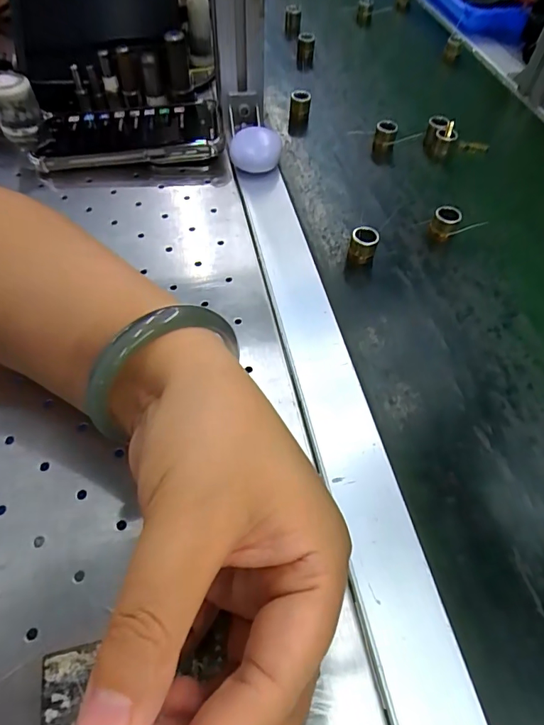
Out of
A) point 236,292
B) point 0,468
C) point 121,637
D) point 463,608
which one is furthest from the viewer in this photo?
point 236,292

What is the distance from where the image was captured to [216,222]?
340 millimetres

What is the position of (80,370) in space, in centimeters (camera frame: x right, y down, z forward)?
(-8.1, 0.3, 19.0)

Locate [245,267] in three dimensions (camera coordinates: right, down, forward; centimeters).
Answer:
(-1.9, -6.8, 32.1)

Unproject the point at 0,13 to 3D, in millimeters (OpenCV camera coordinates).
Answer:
(-286, -367, 471)

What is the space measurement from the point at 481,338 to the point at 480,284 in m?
0.050

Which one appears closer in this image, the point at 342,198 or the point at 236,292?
the point at 236,292

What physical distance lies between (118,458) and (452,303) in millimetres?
241

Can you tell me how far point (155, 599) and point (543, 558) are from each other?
0.660 ft

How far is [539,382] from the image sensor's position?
0.280 m

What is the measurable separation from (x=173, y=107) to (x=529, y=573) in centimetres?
41.8

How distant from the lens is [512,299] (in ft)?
1.046

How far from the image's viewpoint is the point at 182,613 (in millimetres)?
116

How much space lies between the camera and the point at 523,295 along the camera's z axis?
0.322 m

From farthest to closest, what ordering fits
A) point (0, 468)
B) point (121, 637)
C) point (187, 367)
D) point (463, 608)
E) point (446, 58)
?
point (446, 58)
point (0, 468)
point (463, 608)
point (187, 367)
point (121, 637)

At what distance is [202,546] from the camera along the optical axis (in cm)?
12.4

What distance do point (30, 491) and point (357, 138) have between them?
369mm

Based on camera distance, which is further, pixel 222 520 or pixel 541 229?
pixel 541 229

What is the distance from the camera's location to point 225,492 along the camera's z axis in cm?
13.1

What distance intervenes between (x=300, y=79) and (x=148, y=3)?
163 mm

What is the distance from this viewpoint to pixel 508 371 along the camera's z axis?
0.286m

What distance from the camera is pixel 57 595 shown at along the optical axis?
20.6cm

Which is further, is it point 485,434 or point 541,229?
point 541,229
